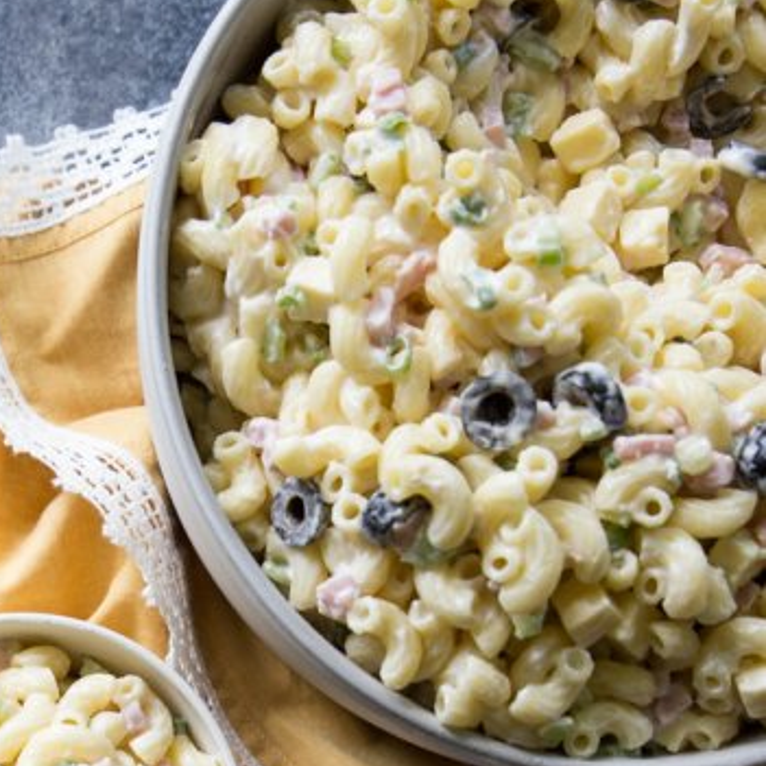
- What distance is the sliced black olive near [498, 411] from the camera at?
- 58.7 cm.
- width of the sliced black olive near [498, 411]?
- 1.7 cm.
